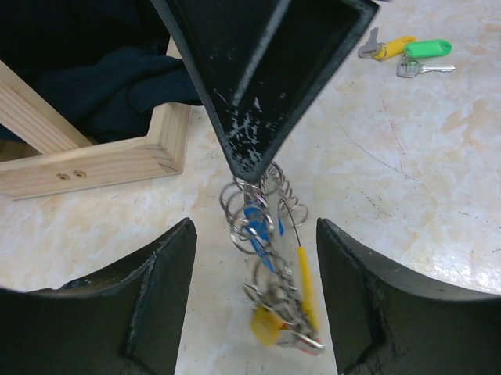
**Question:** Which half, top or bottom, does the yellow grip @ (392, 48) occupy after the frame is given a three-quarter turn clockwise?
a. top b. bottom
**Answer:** a.

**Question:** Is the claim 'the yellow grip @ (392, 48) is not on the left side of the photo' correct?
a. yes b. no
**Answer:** a.

